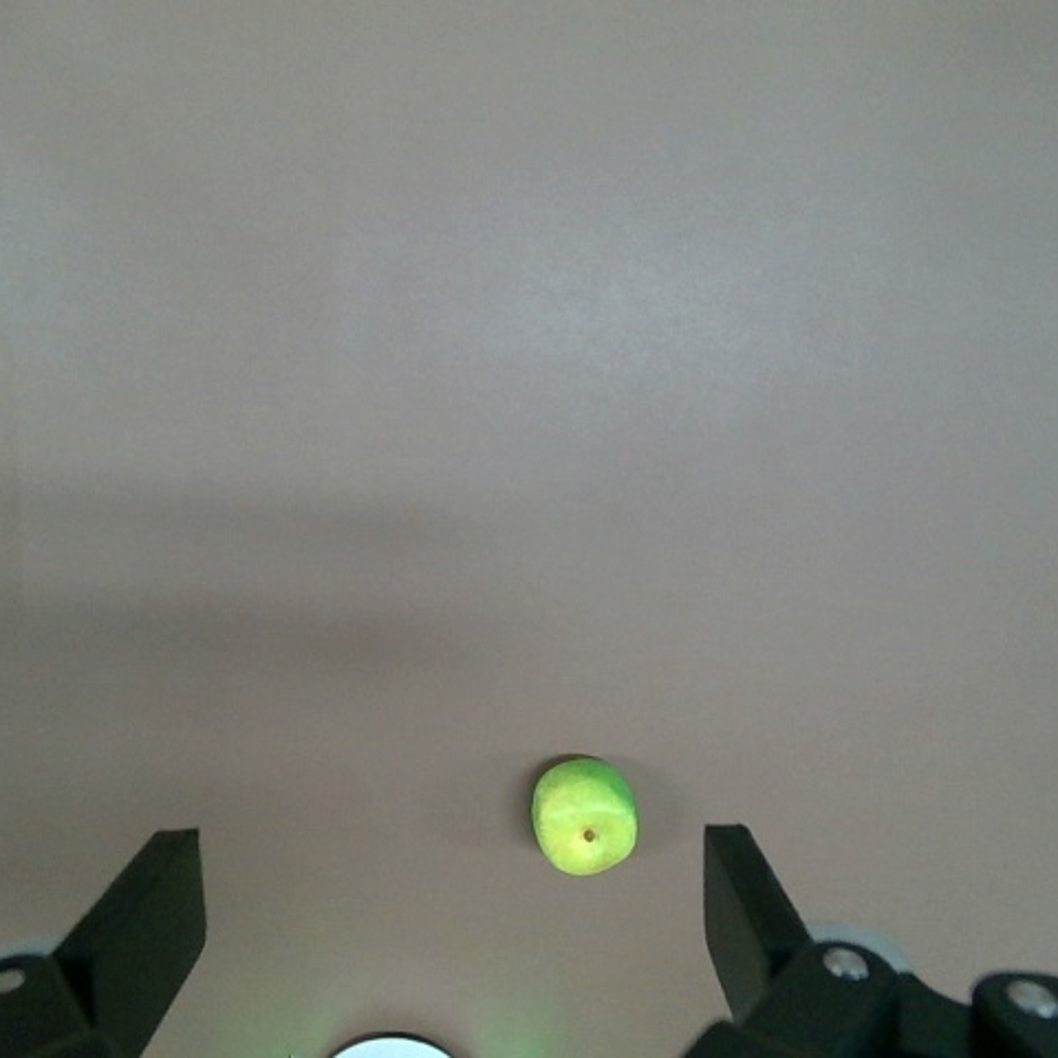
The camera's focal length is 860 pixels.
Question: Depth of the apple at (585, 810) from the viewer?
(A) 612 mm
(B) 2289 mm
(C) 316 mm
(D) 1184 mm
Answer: A

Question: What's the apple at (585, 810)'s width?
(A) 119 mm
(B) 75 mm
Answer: B

